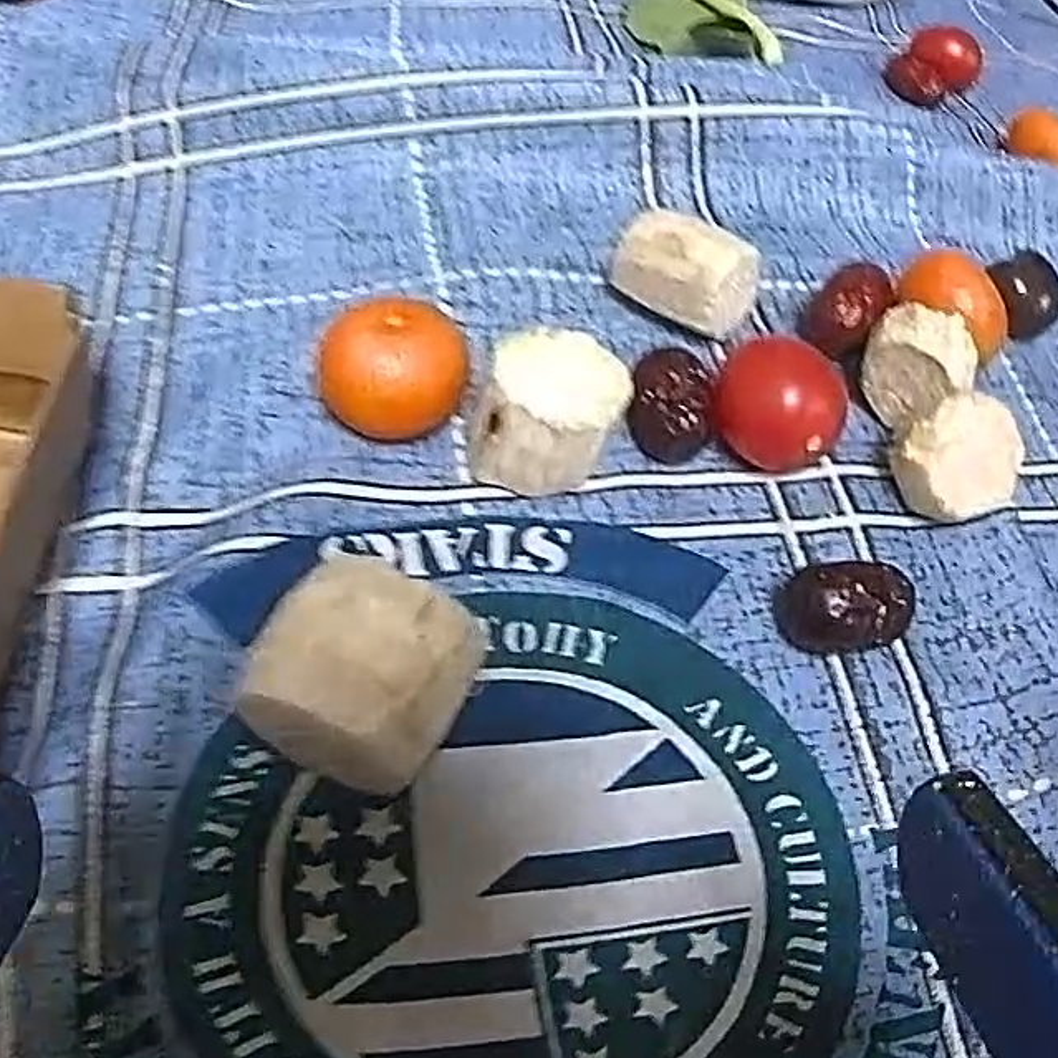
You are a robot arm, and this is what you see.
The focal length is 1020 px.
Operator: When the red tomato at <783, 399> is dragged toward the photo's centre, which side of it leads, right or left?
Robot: left
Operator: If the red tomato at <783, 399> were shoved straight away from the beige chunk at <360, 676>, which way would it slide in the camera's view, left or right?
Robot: right
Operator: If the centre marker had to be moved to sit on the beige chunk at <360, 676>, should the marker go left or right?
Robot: left
